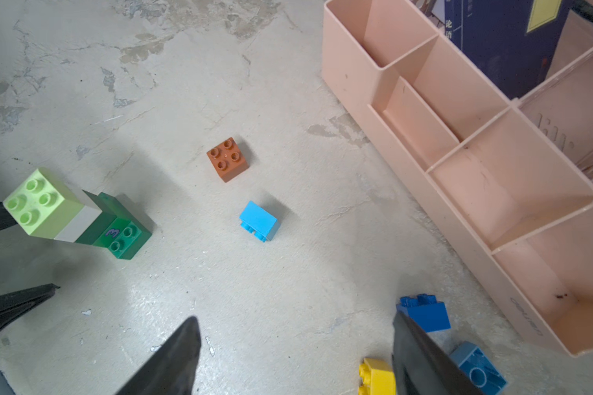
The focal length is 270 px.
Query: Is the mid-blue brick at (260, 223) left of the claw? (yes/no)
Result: yes
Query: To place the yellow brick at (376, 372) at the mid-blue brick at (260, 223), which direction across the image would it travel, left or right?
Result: left
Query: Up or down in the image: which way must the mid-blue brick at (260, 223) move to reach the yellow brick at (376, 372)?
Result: down
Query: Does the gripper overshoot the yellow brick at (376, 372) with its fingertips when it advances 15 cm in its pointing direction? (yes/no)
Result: yes
